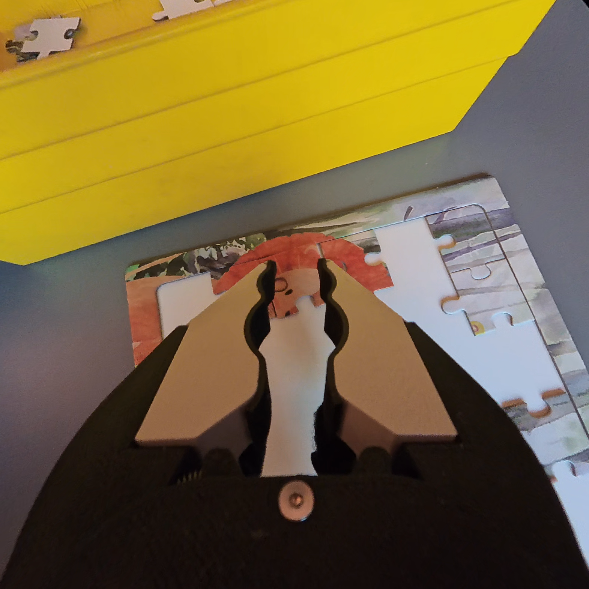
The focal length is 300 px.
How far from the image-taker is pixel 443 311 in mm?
154

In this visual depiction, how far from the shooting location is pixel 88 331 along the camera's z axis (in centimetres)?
16.7

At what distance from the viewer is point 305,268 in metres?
0.17

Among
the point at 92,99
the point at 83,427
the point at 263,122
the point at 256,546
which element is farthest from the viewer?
the point at 263,122

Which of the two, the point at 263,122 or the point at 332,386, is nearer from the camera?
the point at 332,386

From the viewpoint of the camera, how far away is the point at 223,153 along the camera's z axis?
0.13 m

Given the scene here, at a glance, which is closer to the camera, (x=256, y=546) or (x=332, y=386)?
(x=256, y=546)

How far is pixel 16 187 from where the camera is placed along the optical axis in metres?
0.11

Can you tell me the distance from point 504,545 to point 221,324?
3.11 inches

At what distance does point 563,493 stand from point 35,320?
0.900 feet

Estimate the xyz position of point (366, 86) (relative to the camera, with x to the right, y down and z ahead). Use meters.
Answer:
(0.028, -0.080, 0.114)

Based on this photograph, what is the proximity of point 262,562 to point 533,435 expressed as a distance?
15.0cm

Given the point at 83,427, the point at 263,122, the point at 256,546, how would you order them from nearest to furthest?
the point at 256,546, the point at 83,427, the point at 263,122

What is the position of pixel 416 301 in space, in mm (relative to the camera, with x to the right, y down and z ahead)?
(64, 4, 157)

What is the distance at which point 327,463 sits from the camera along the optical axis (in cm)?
14.1

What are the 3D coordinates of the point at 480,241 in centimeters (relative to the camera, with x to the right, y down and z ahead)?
(10.1, -2.9, 16.1)

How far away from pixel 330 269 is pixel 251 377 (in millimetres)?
61

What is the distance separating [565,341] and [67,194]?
0.771 feet

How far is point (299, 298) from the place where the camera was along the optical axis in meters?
0.16

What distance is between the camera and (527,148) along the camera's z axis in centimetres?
17.1

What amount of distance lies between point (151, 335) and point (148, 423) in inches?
4.17

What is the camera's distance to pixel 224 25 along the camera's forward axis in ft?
0.26
